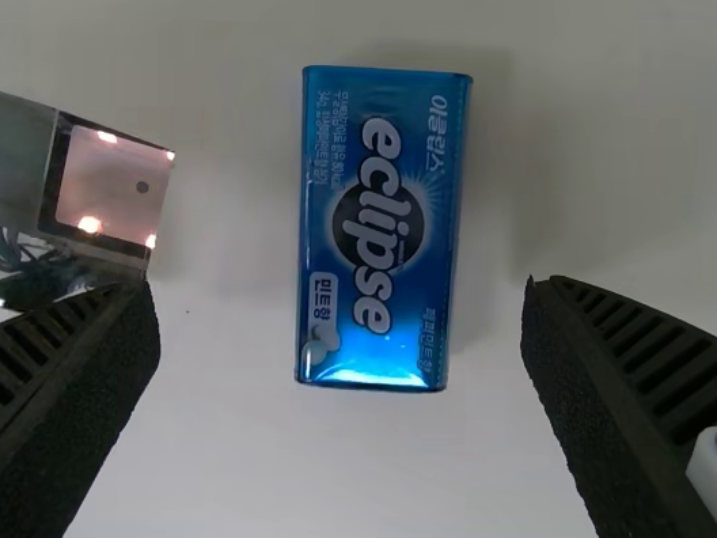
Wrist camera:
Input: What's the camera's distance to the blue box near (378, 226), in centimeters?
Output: 12.4 cm
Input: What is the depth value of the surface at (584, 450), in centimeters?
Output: 8.3 cm
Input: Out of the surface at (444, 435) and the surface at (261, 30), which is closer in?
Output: the surface at (261, 30)
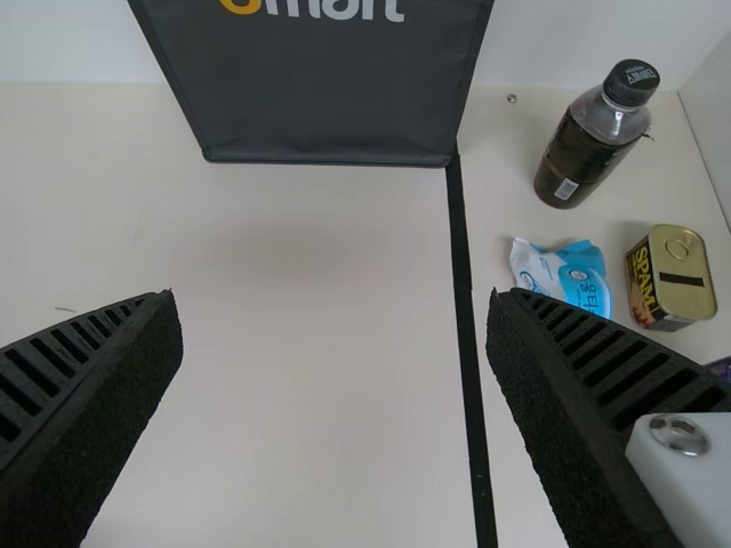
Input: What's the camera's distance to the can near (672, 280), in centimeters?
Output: 44.2 cm
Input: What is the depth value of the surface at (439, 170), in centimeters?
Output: 54.7 cm
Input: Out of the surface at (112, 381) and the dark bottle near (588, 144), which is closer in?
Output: the surface at (112, 381)
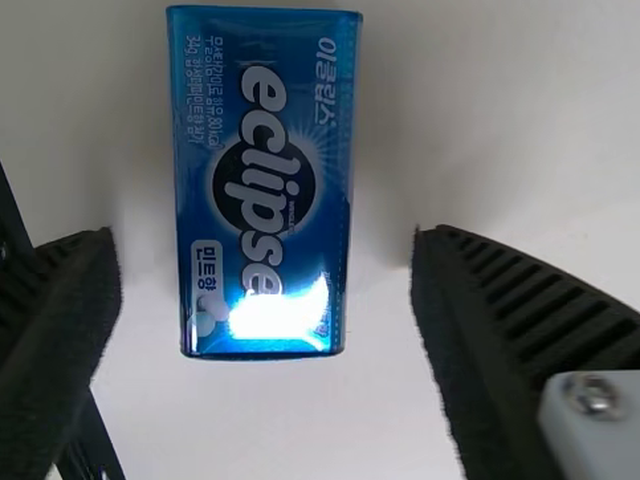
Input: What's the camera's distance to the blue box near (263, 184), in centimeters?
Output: 10.8 cm
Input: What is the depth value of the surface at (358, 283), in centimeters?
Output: 14.4 cm
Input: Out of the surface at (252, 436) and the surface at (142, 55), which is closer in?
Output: the surface at (142, 55)
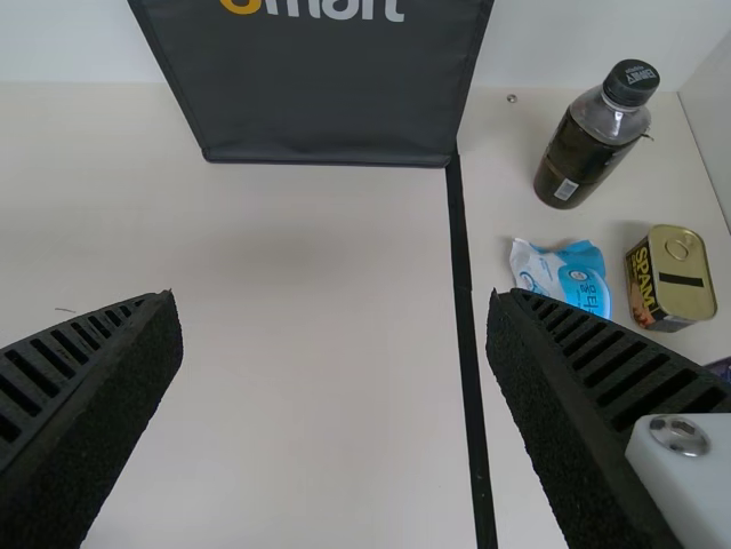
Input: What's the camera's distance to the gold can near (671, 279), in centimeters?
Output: 44.2 cm
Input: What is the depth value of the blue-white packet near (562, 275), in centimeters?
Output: 43.2 cm
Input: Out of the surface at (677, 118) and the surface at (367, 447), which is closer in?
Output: the surface at (367, 447)
